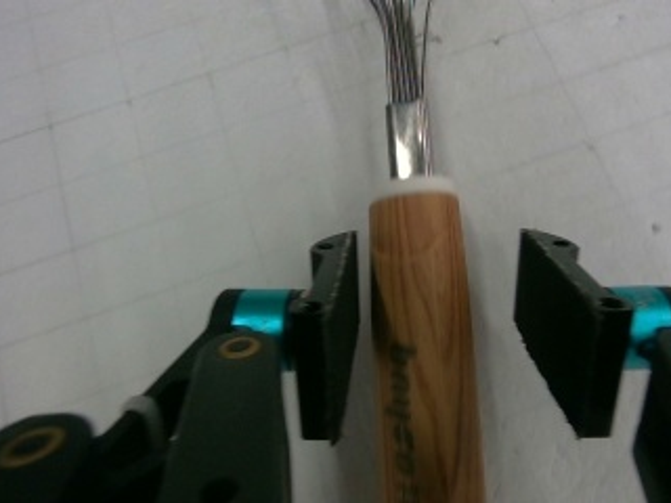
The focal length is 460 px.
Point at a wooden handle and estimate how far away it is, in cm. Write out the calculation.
Position in the image: (430, 432)
Endpoints: (376, 352), (473, 346)
Size in the image = sqrt((473 - 376)**2 + (352 - 346)**2) = 97 px
Actual size ~ 1.8 cm
Distance = focal length * actual size / size in the image = 460 * 1.8 / 97 = 8.5 cm
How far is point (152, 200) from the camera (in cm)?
12.6
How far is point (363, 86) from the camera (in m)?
0.131
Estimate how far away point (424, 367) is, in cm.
8.2
